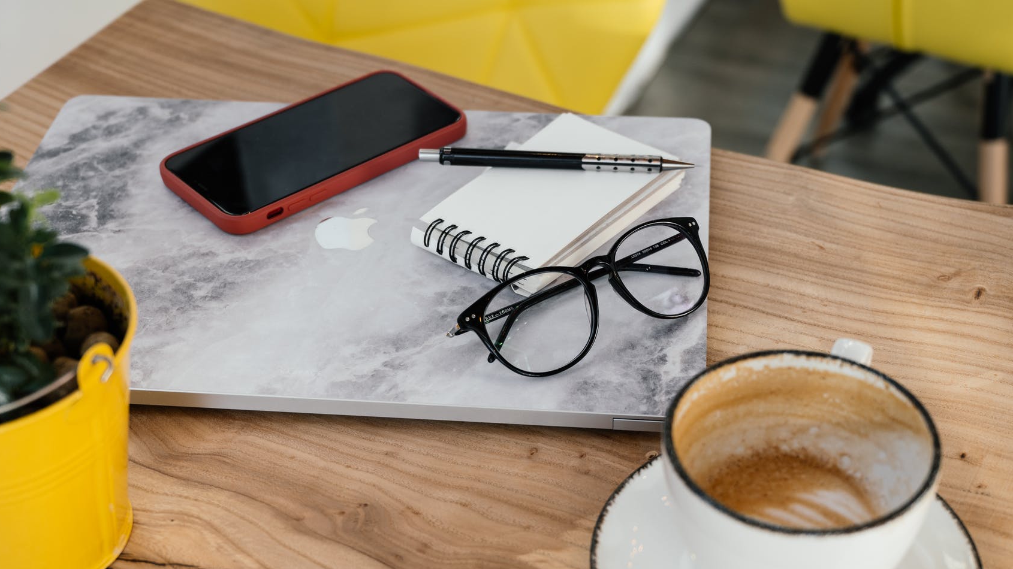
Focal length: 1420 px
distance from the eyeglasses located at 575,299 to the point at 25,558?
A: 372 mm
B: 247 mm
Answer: B
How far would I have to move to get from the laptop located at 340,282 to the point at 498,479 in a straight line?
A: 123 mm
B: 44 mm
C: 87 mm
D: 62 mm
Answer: A
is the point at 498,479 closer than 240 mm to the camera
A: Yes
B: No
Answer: B
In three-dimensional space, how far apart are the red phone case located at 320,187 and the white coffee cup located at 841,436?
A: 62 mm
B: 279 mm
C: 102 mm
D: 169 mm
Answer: B
